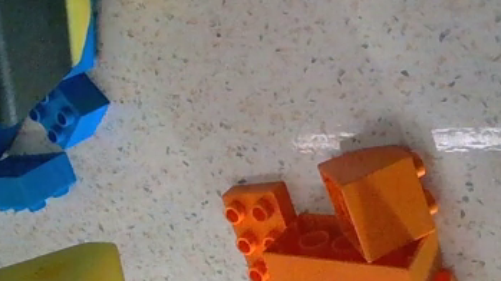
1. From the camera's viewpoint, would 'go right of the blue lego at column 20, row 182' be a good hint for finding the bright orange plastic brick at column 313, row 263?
yes
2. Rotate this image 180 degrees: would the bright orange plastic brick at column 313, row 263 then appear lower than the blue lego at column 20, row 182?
no
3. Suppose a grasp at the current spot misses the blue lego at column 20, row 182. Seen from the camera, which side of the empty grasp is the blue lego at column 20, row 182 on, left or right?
left
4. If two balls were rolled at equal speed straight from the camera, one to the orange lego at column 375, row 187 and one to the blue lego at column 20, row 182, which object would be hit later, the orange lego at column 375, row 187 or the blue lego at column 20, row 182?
the blue lego
